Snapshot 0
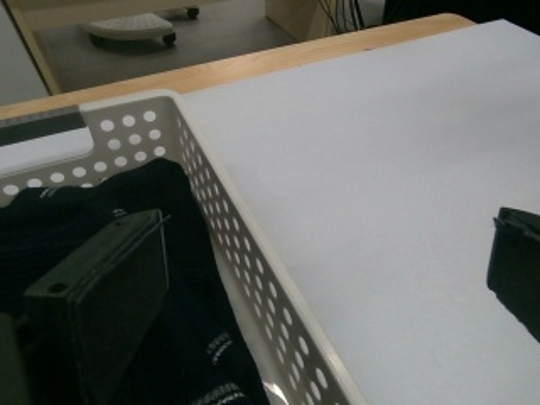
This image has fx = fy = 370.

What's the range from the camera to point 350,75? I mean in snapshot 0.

That's 45.5 centimeters.

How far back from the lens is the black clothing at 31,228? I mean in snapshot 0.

The black clothing at 31,228 sits about 23.7 centimeters away.

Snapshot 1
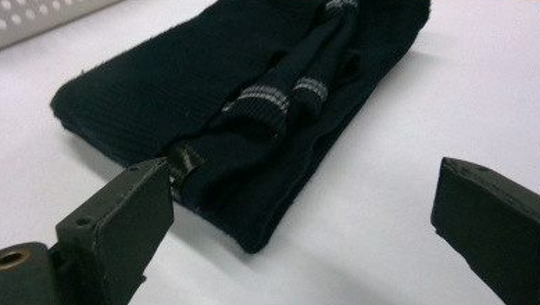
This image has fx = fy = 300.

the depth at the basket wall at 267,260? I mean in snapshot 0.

I'd say 17.1 centimeters.

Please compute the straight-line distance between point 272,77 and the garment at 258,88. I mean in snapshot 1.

About 1.1 centimeters apart.

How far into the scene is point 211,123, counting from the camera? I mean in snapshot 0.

I'd say 38.3 centimeters.

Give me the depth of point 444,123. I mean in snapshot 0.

Point 444,123 sits about 38.8 centimeters away.

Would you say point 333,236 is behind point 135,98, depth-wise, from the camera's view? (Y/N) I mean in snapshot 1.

N

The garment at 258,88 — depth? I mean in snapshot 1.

It's about 15.7 centimeters away.

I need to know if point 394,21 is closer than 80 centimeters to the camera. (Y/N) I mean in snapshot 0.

N

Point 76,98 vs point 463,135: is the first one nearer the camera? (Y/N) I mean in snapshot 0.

N

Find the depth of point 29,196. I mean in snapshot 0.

It's about 25.5 centimeters away.

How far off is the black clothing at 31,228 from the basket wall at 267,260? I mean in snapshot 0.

16.3 centimeters or so.

